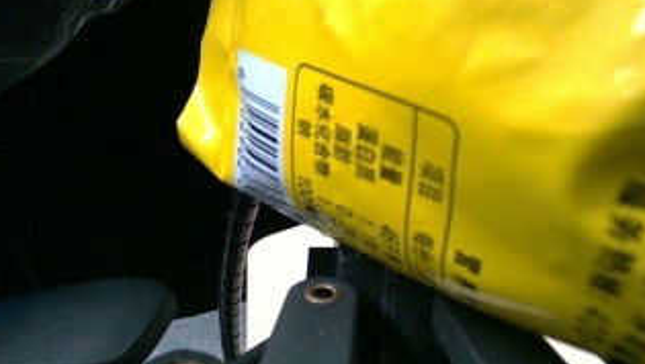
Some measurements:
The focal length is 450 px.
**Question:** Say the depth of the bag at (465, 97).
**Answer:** ~2.1 inches.

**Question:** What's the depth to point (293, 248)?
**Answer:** ~16.2 inches.

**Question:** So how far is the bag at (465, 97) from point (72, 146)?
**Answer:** ~30.6 inches.

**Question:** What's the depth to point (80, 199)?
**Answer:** ~29.3 inches.

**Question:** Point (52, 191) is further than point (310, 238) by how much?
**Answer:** ~12.6 inches.

